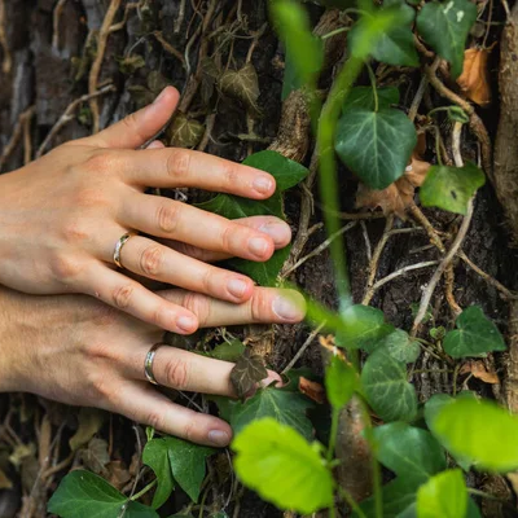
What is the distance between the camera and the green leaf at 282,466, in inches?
Approx. 16.8in
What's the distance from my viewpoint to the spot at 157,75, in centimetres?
Approx. 60.5cm
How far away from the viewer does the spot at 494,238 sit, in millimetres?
Approx. 540mm
